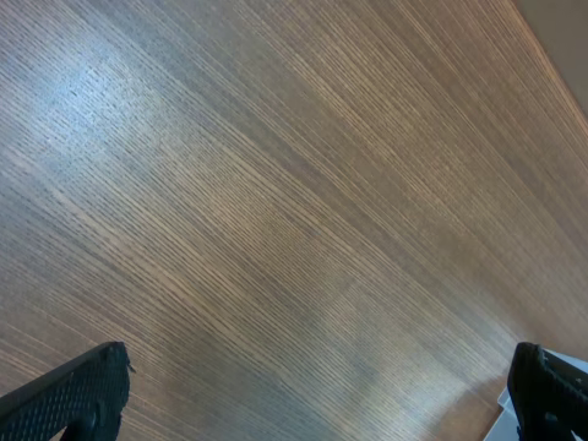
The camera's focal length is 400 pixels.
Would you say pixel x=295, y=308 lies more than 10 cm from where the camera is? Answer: Yes.
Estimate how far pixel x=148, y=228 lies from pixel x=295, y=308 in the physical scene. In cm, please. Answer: Approximately 12.0 cm.
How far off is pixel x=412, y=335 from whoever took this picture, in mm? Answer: Its depth is about 335 mm.
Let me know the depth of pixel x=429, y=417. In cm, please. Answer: 34.5 cm.
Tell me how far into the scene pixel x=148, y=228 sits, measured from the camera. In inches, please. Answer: Roughly 10.7 in from the viewpoint.
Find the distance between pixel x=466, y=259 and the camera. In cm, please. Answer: Its depth is about 34.6 cm.
